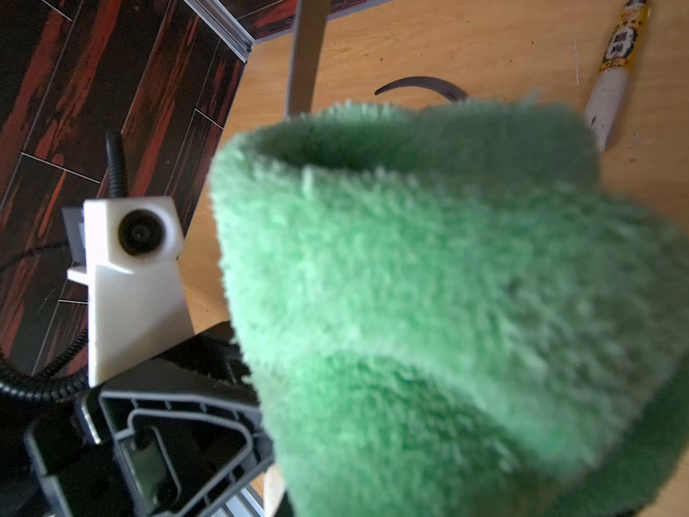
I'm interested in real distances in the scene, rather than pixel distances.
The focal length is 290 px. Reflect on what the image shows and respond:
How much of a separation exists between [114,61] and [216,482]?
28.61 inches

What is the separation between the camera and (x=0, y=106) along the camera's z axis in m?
0.433

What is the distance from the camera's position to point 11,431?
128mm

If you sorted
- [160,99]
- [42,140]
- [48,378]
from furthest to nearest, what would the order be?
[160,99], [42,140], [48,378]

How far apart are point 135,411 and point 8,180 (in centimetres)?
62.5

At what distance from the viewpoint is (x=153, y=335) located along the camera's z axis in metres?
0.132

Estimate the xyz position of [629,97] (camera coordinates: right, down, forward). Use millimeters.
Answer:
(256, -136, 271)

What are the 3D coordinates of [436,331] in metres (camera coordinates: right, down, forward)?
(0.015, 0.011, 0.047)

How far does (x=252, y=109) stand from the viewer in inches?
23.89

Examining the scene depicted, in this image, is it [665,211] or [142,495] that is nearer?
[142,495]

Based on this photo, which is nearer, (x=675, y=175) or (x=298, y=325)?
(x=298, y=325)

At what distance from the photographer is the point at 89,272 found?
0.118 m

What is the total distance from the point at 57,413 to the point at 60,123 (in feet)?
2.037

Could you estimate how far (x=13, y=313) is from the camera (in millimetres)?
498

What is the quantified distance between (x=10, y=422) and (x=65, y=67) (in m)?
0.621

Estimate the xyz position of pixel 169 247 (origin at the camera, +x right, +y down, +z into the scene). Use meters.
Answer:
(-0.079, -0.005, 0.127)

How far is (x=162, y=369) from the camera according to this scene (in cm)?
11.7

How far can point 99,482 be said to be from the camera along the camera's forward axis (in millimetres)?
108

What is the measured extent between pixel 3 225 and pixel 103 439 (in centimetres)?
61.6

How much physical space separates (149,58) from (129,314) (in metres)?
0.686

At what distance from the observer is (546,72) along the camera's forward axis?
1.031ft

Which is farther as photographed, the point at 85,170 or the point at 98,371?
the point at 85,170

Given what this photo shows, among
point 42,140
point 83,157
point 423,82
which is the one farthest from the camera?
point 83,157
